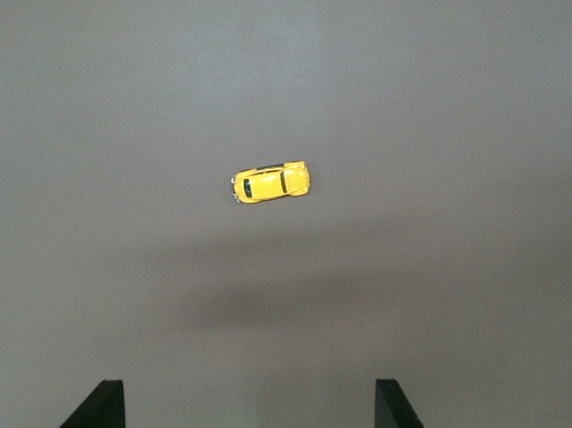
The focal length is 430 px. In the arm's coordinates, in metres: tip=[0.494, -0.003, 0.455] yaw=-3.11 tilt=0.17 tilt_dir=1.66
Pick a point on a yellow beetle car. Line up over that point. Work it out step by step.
Yellow beetle car: pixel (268, 182)
Spot straight below the gripper: (266, 191)
Offset right in the image ~ 0.002 m
Offset up in the image ~ 0.012 m
Image right, in the arm's axes = (cos(yaw), sin(yaw)) = (cos(-3.11), sin(-3.11)) = (-1.000, -0.032)
Image up, in the arm's axes = (-sin(yaw), cos(yaw)) = (0.032, -1.000)
Move = offset right * image right + offset up * image up = 0.002 * (-1.000, -0.032) + 0.012 * (0.032, -1.000) = (-0.002, -0.012) m
New position = tip + move = (0.494, -0.003) + (-0.002, -0.012) = (0.492, -0.015) m
Distance to move = sqrt((-0.002)**2 + (-0.012)**2) = 0.012 m
Lined up already (within 0.02 m)? 0.012 < 0.02, so yes
